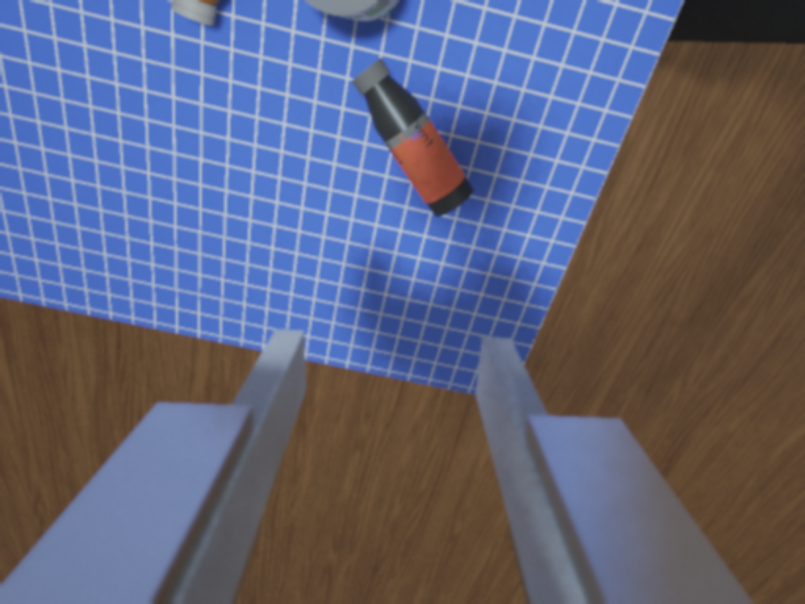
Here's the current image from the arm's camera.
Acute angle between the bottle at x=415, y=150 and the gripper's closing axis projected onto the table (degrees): 53 degrees
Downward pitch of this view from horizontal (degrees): 61 degrees
